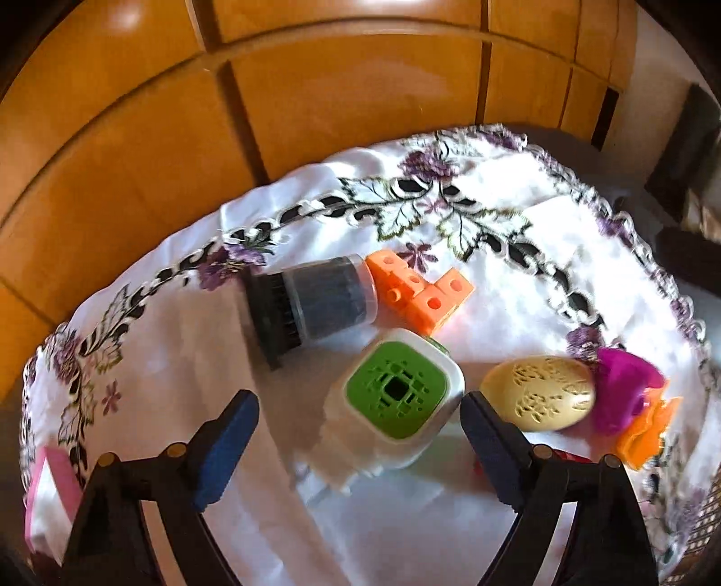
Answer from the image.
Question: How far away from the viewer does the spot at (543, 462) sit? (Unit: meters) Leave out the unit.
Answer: 0.060

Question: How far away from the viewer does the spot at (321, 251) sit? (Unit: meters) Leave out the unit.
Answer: 0.201

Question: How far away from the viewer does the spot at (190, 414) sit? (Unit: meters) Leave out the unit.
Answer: 0.142

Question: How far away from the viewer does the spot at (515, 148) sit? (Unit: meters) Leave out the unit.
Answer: 0.277

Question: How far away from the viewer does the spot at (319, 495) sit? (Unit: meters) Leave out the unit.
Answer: 0.119

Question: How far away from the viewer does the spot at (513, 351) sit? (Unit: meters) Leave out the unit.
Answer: 0.153

